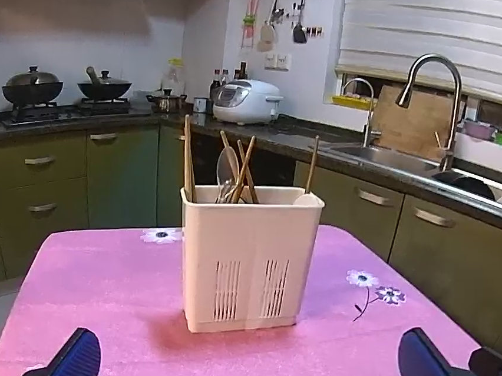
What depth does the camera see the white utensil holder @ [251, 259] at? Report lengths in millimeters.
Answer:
376
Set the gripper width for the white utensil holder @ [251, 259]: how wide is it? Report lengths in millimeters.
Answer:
137
